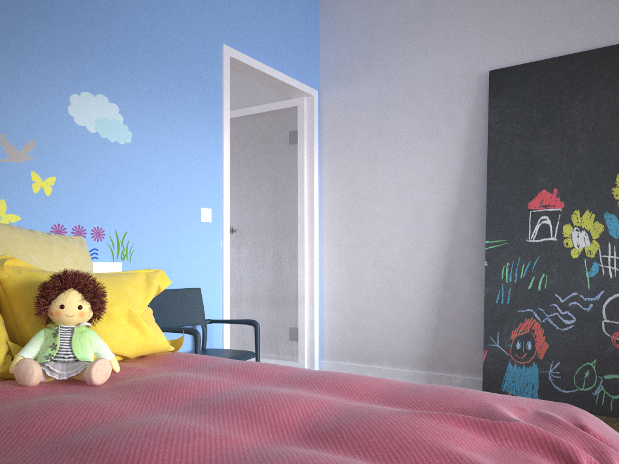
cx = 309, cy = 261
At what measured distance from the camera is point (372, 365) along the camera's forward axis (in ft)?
12.5

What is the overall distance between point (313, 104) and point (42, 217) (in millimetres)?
2313

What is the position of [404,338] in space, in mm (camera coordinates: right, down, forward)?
(652, 532, 3686)

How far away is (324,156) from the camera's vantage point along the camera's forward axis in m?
4.07

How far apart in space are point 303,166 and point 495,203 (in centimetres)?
146

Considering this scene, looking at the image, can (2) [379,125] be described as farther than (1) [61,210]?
Yes

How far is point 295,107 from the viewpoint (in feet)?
13.4

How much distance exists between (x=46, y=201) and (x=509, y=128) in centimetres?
258

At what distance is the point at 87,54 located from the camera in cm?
247

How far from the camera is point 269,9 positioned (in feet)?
11.8

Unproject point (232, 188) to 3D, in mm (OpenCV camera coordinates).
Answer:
(-632, -601, 4387)

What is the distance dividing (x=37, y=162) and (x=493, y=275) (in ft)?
8.16

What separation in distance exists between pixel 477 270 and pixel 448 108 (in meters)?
1.08

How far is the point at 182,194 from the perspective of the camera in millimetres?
2946

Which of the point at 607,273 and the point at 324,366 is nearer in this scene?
the point at 607,273

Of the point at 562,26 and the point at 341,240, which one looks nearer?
the point at 562,26

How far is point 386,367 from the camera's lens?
3760 mm

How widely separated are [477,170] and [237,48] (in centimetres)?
169

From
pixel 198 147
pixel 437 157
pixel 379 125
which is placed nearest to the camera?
pixel 198 147

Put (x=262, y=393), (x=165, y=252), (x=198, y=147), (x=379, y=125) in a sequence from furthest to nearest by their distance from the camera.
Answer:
(x=379, y=125) → (x=198, y=147) → (x=165, y=252) → (x=262, y=393)

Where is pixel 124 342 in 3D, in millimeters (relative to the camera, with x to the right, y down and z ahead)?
(-601, 263, 1742)

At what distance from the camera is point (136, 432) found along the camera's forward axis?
0.97 metres

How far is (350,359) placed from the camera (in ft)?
12.9
